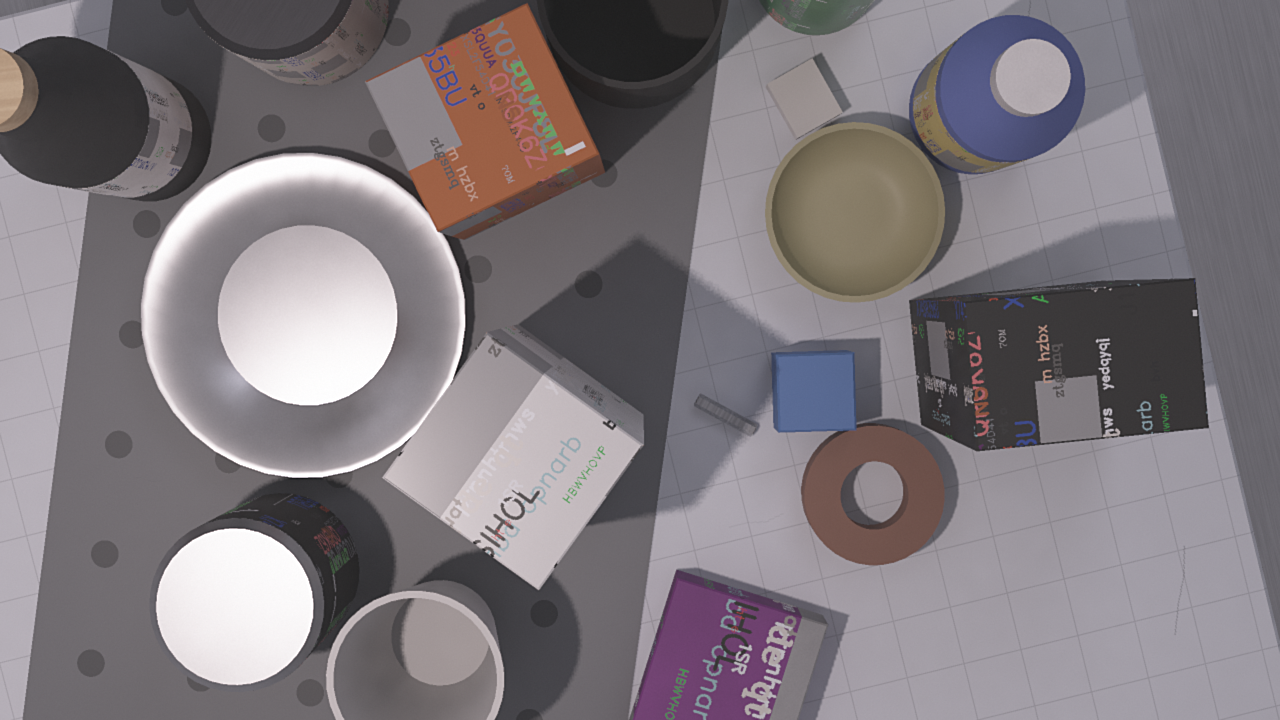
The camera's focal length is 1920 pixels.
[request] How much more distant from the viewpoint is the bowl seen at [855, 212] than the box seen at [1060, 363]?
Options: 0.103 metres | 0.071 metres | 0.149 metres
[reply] 0.149 metres
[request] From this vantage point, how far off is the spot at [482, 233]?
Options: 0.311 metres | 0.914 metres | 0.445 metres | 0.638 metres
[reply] 0.914 metres
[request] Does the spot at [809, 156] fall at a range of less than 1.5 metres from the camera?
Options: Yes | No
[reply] Yes
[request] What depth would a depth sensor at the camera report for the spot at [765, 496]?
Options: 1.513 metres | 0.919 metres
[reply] 0.919 metres
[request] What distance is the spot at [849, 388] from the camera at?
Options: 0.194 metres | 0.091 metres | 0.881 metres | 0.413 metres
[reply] 0.881 metres
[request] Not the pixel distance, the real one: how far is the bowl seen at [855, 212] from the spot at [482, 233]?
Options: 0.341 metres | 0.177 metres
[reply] 0.177 metres
